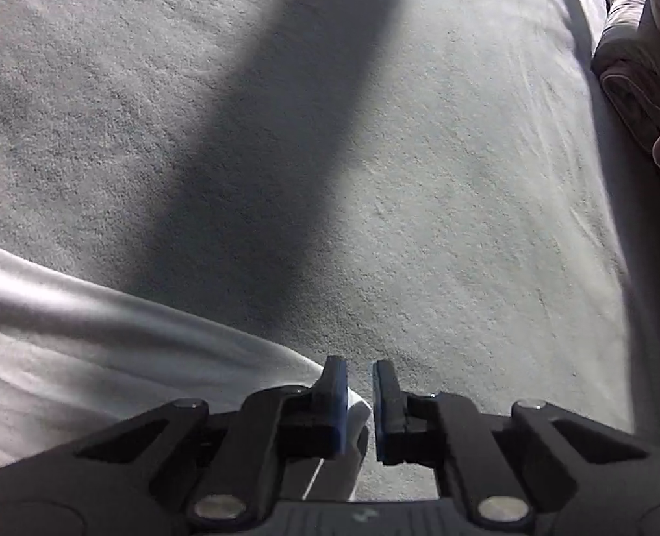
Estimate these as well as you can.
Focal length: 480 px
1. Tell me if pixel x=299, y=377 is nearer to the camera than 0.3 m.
yes
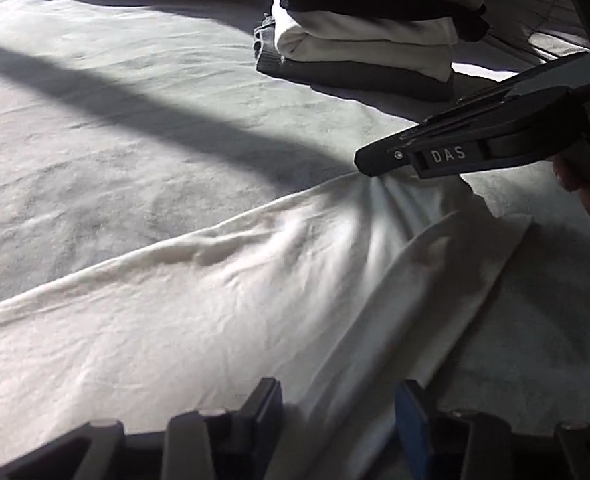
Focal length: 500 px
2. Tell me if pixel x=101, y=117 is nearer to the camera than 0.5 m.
yes
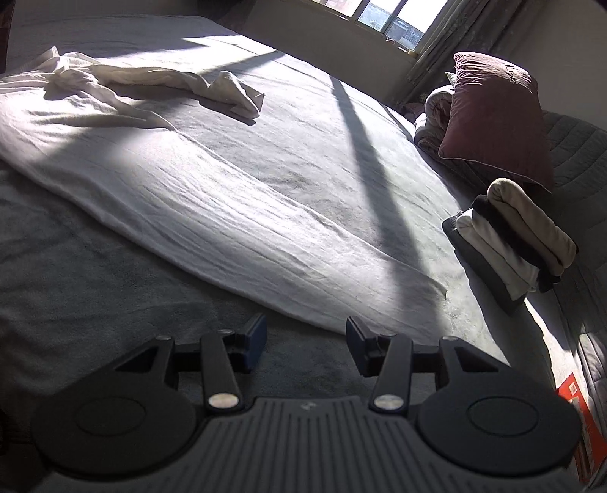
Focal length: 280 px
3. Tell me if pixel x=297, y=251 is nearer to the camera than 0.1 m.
no
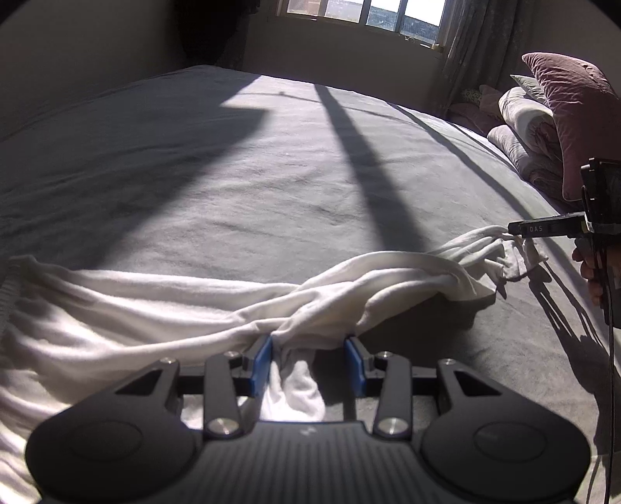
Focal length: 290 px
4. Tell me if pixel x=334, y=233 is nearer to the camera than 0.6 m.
yes
